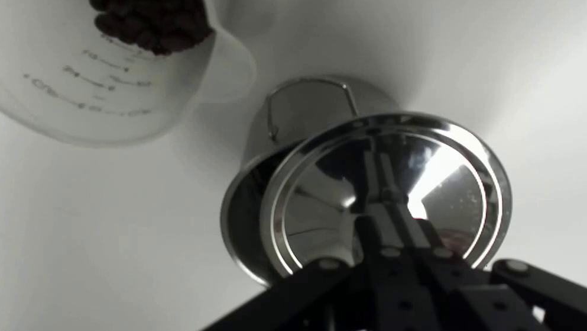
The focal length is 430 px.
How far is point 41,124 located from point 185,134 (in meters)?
0.11

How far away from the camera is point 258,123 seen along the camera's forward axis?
241 millimetres

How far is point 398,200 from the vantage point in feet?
0.55

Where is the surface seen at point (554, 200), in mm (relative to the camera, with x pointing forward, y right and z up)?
(265, 163, -22)

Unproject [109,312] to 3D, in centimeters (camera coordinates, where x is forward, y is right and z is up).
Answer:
(34.6, -14.6, -11.7)

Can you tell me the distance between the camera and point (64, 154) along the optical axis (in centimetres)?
25.9

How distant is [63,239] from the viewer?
11.81 inches

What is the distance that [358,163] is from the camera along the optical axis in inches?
7.08

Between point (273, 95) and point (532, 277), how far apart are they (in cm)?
15.5

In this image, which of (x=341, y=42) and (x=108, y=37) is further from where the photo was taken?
(x=341, y=42)

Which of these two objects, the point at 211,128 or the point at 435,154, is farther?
the point at 211,128

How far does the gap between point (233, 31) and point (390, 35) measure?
2.99 inches

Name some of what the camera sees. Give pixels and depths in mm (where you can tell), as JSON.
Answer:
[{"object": "lid", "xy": [337, 175], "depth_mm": 183}, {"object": "table", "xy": [78, 237], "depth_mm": 298}, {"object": "measuring cup", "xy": [125, 122]}, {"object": "pot", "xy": [308, 113], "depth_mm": 232}]

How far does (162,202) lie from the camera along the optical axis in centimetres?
27.7

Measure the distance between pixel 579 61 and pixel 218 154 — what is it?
197 mm

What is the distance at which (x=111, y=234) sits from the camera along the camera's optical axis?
0.968 feet

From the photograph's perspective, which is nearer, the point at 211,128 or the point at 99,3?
the point at 99,3

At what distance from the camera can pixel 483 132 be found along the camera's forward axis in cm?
24.0
